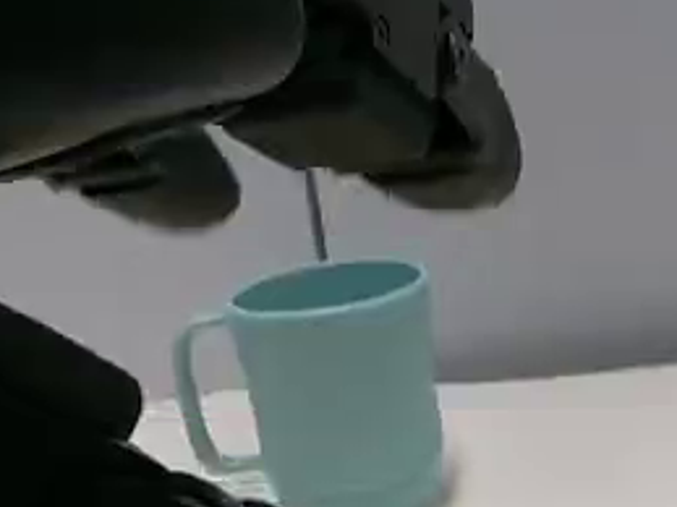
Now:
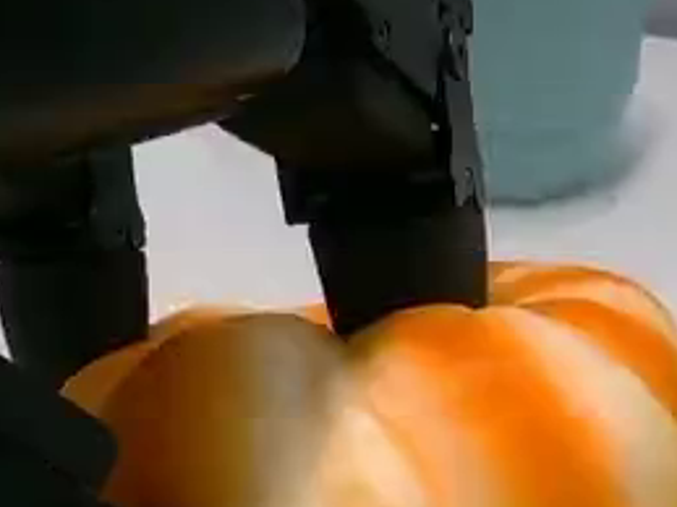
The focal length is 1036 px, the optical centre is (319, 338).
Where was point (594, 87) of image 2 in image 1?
[427, 458]
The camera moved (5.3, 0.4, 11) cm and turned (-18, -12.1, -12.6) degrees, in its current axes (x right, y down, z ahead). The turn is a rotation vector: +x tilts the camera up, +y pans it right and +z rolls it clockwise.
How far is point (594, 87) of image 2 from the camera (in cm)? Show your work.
Match in image 1: (427, 458)
Lens distortion: small
With the camera's turn undone = (427, 458) rotated by (18, 12.1, 12.6) degrees = (665, 176)
Disparity in y = 176 − 87 = 89 px
Pixels from centre = 176 − 338 = -162 px
Depth = (focal length × move down − pixels from centre × move ahead) / disparity = (1036 × 0.4 − (-162) × 11) / 89 = (414.4 − (-1782)) / 89 = 2196.4 / 89 = 24.7 cm
